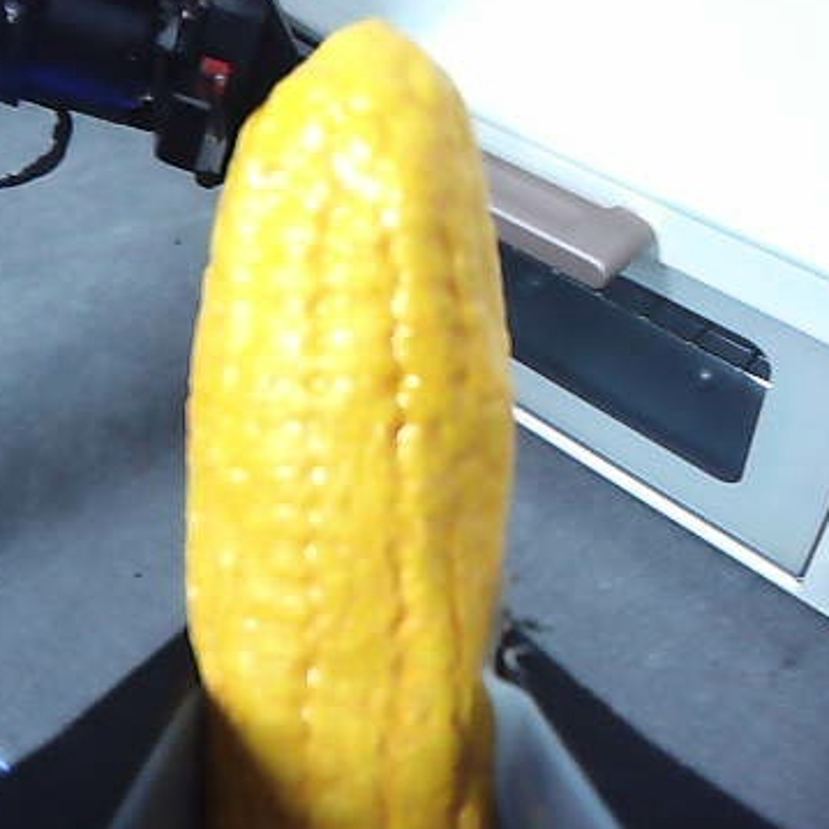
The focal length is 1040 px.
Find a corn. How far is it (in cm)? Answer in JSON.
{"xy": [349, 495], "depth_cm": 10.0}
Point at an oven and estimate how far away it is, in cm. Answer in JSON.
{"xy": [797, 192], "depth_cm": 31.4}
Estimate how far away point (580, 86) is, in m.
0.35
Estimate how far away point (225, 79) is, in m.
0.36
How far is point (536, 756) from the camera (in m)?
0.10
